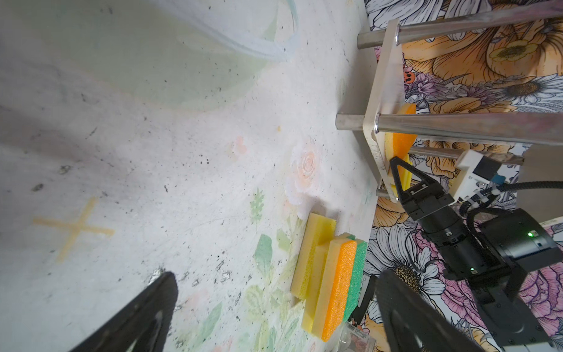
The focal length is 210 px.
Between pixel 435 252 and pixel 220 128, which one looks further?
pixel 435 252

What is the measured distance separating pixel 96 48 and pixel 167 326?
129mm

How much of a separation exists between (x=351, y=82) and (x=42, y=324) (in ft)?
1.436

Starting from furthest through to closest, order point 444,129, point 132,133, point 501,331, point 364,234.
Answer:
point 364,234 > point 501,331 > point 444,129 > point 132,133

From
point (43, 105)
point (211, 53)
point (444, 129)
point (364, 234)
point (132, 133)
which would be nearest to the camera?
point (43, 105)

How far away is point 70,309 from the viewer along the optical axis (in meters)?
0.110

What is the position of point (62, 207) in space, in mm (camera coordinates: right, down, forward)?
(-108, 14, 100)

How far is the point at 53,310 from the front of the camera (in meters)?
0.105

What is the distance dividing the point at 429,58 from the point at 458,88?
0.145m

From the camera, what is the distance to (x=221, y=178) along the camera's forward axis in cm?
17.5

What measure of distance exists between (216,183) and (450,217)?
360 millimetres

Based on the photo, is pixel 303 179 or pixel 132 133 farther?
pixel 303 179

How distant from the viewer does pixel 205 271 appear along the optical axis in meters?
0.177

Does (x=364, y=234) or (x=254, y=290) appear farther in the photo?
(x=364, y=234)

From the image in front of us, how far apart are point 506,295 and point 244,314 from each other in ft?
1.190

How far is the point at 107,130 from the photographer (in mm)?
109

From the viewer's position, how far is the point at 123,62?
10.9cm

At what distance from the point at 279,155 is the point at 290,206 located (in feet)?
0.233

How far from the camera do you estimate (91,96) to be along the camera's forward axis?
101 millimetres

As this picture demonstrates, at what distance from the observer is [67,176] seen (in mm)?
100

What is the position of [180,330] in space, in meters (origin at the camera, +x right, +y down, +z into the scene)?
(-0.080, 0.115, 0.167)

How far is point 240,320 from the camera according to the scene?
0.742 ft

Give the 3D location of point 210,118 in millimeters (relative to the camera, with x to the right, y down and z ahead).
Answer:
(-55, -42, 158)
